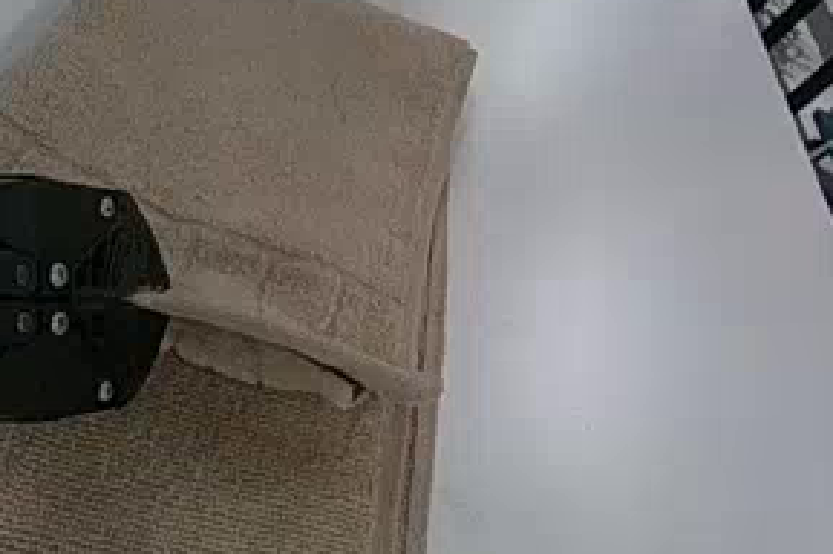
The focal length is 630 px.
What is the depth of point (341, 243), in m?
0.259
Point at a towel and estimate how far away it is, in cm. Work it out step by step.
Location: (223, 90)
Endpoints: (4, 75), (431, 242)
Span in the image = √((431 - 4)² + (242 - 75)²) = 458 px
Physical span ≈ 18.5 cm
Depth = focal length × physical span / span in the image = 630 × 18.5 / 458 = 25.4 cm
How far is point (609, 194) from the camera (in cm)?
36.4
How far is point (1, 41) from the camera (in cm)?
25.1
